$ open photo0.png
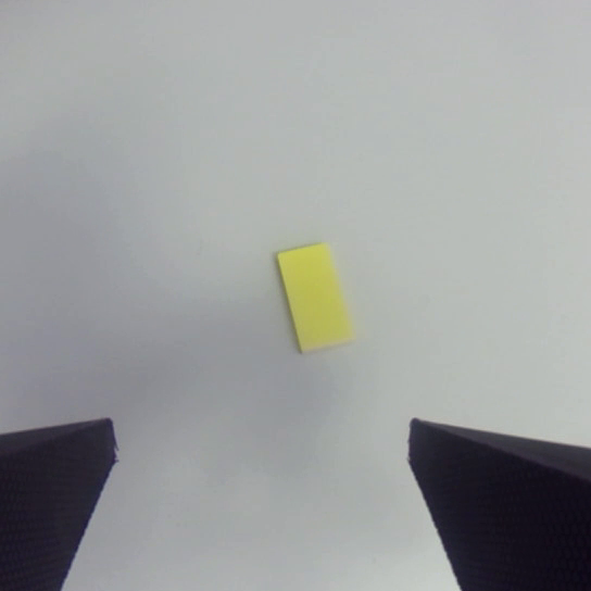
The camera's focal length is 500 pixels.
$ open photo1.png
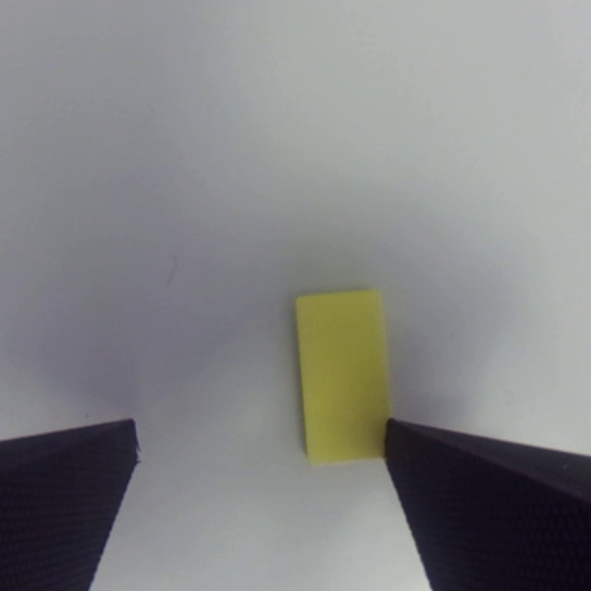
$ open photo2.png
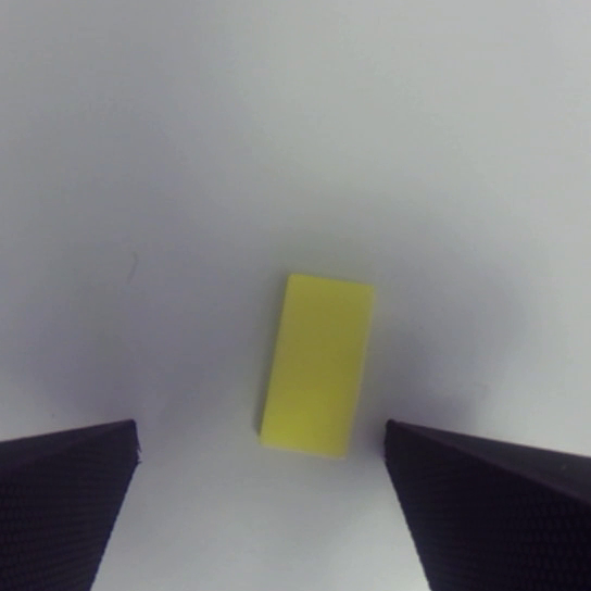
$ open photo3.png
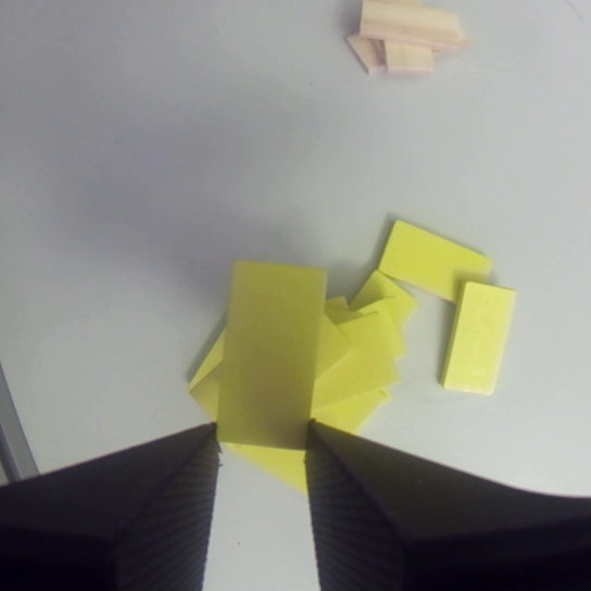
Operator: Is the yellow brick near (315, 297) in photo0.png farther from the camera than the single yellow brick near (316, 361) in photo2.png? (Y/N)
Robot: Y
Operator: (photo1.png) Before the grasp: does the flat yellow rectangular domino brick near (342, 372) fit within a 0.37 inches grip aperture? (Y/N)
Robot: N
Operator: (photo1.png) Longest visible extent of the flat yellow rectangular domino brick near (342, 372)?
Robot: about 1.6 inches
